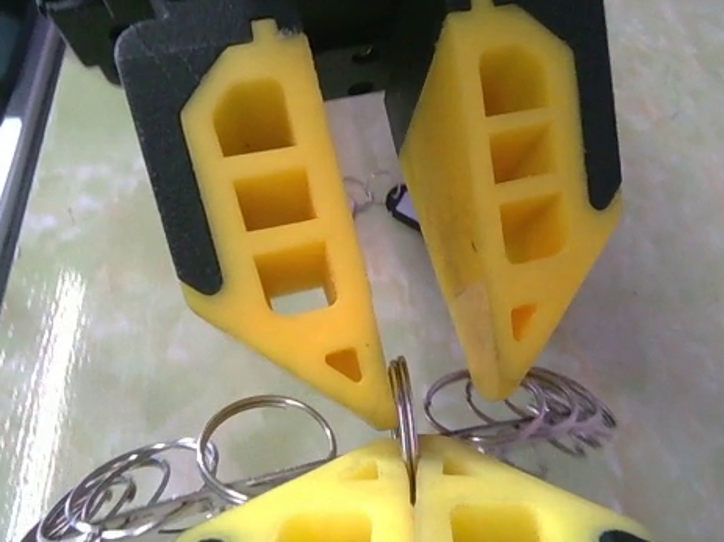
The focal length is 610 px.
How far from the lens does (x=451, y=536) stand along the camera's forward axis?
0.066m

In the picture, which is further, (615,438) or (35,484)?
(615,438)

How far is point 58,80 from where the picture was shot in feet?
1.036

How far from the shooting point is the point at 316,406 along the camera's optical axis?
26.2 centimetres

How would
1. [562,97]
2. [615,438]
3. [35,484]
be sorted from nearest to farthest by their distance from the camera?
[562,97] → [35,484] → [615,438]

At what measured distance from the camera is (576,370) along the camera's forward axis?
283 mm

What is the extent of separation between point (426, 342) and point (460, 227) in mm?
180

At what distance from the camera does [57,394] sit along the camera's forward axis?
251 millimetres

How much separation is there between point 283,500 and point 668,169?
1.119ft

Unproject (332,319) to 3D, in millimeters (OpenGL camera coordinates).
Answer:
(-4, -7, -92)

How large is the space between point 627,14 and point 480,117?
38.4 centimetres

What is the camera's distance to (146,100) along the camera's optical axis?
0.278 ft

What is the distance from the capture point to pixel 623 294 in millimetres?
304

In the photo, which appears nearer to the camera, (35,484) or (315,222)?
(315,222)

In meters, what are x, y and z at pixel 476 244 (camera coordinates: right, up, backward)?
(0.019, 0.004, -0.099)

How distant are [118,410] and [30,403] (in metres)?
0.033

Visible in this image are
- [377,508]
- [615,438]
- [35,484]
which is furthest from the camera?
[615,438]

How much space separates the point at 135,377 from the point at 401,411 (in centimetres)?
19.1

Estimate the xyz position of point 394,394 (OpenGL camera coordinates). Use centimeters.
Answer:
(0.5, -1.9, -9.8)

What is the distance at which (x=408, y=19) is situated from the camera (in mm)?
113

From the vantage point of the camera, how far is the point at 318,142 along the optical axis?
0.291ft

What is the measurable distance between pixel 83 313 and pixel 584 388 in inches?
8.80

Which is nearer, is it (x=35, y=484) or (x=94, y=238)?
(x=35, y=484)
